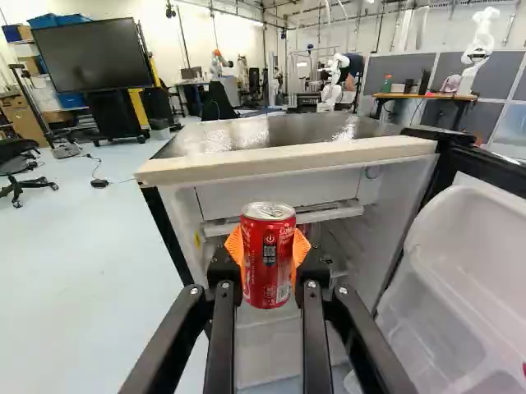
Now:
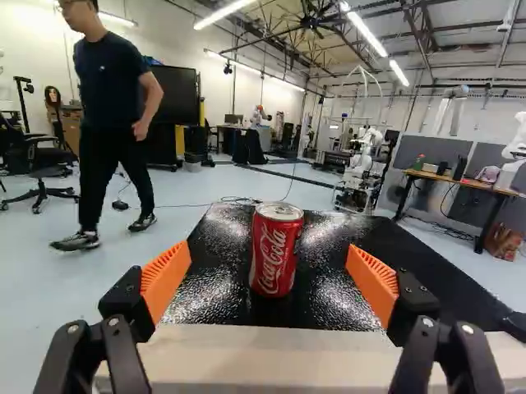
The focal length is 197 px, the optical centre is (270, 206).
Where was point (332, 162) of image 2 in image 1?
[305, 103]
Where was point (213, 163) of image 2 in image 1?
[182, 126]
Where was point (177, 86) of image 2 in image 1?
[118, 43]
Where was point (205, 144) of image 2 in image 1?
[168, 107]
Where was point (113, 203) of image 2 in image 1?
[92, 183]
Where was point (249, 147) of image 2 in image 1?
[216, 102]
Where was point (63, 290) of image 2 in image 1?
[76, 257]
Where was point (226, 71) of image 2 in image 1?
[169, 15]
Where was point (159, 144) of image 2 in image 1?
[117, 115]
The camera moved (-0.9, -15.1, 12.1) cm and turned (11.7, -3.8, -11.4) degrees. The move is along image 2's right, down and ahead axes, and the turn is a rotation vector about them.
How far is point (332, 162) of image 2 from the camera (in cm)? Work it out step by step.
Match in image 1: (305, 103)
Lens distortion: small
Corrected for the turn = (305, 103) rotated by (-11.7, 3.8, 11.4) degrees = (330, 158)
Disparity in y = 158 - 162 = -4 px, too small to triangulate
Depth ~ 613.3 cm
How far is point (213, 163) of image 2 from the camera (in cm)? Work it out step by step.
Match in image 1: (182, 126)
Lens distortion: small
Corrected for the turn = (182, 126) rotated by (-11.7, 3.8, 11.4) degrees = (214, 158)
Disparity in y = 158 - 163 = -5 px, too small to triangulate
Depth ~ 486.0 cm
